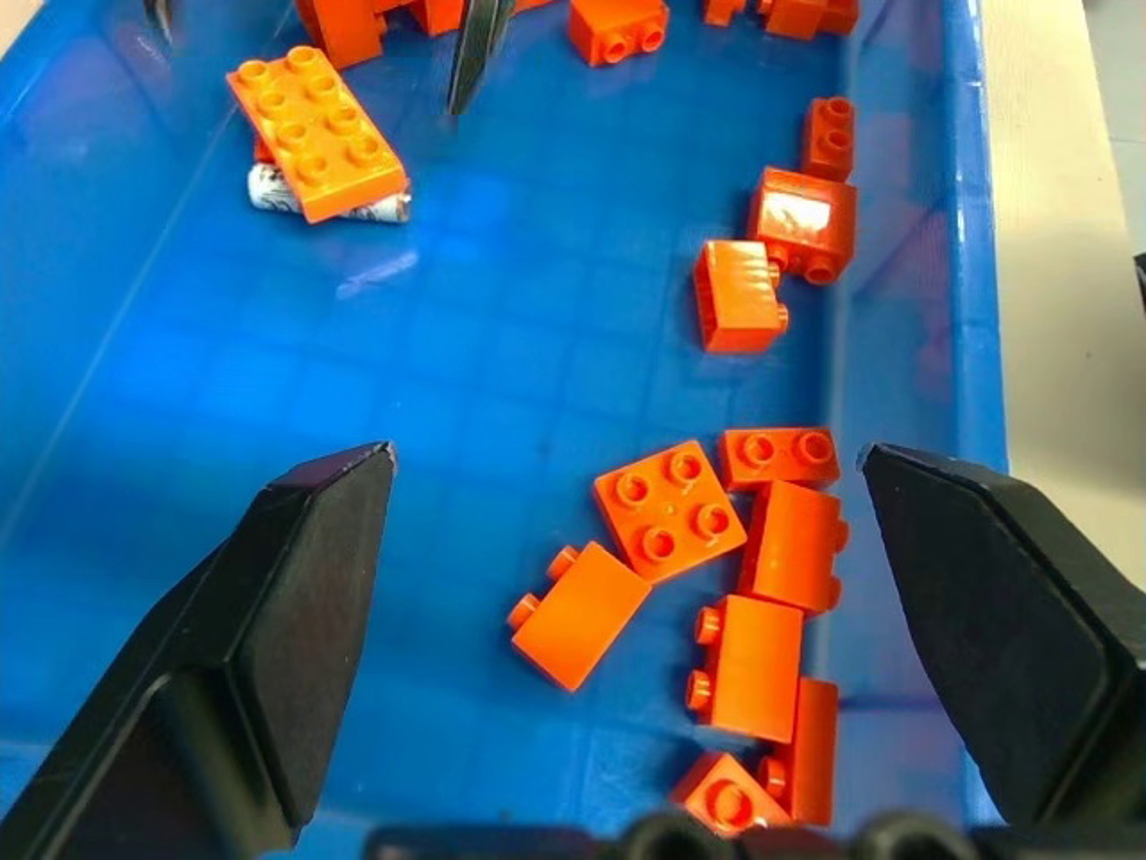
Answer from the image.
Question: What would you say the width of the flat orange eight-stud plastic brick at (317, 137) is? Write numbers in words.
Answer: One inch.

